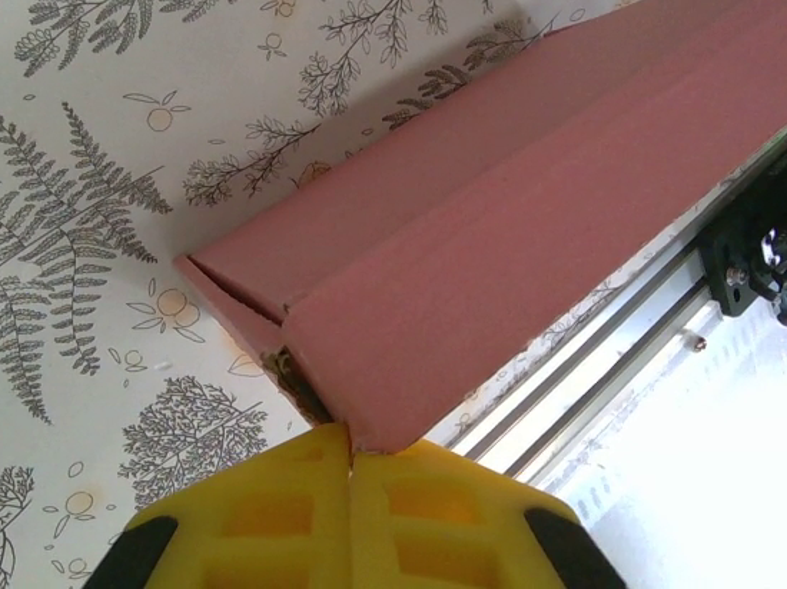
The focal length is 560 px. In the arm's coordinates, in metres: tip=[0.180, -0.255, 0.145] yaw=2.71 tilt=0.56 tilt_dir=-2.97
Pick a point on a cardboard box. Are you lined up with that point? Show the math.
Cardboard box: at (402, 275)
Where the gripper would land: (186, 295)
Offset right in the picture ≈ 0.012 m
Offset up in the picture ≈ 0.029 m
Picture right, in the arm's axes = (cos(yaw), sin(yaw)) = (cos(2.71), sin(2.71)) = (-0.908, 0.418)
Picture up, in the arm's axes = (-sin(yaw), cos(yaw)) = (-0.418, -0.908)
Move = offset right × picture right + offset up × picture up = 0.012 × (-0.908, 0.418) + 0.029 × (-0.418, -0.908) = (-0.023, -0.021) m
New position = tip + move = (0.180, -0.255) + (-0.023, -0.021) = (0.157, -0.276) m
Length of the move = √((-0.023)² + (-0.021)²) = 0.031 m
Lined up (within 0.02 m)? 0.031 ≥ 0.02, so no
